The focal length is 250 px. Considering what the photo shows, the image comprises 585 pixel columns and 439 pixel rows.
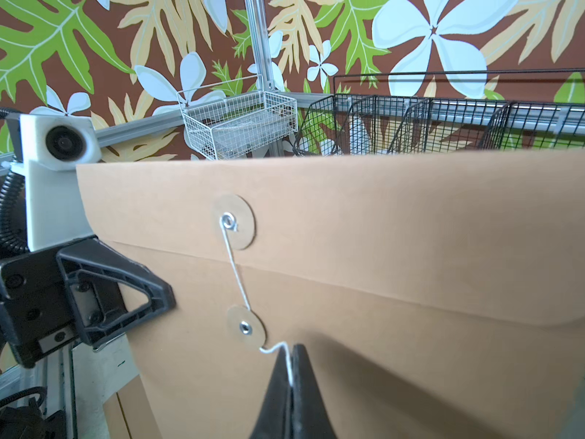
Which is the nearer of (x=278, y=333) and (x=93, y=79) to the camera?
(x=278, y=333)

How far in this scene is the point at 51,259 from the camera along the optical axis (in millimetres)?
151

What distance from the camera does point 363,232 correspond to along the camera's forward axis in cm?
7.8

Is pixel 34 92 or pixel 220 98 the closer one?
pixel 34 92

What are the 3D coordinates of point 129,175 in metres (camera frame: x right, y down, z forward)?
(-0.086, -0.022, 0.130)

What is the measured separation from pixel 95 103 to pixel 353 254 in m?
0.664

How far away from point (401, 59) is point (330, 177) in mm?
505

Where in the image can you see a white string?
(235, 273)

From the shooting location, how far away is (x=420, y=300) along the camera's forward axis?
76 millimetres

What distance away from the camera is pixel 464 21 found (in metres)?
0.375

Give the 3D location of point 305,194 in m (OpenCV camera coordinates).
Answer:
(0.005, -0.008, 0.085)

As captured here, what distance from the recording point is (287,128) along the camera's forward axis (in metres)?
0.687

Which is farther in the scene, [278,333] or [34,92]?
[34,92]

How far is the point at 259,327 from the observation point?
11.9 cm

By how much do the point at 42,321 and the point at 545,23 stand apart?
0.587m

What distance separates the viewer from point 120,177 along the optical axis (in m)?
0.133

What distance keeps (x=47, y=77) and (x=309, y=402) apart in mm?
680

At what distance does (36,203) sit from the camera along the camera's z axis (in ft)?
0.517
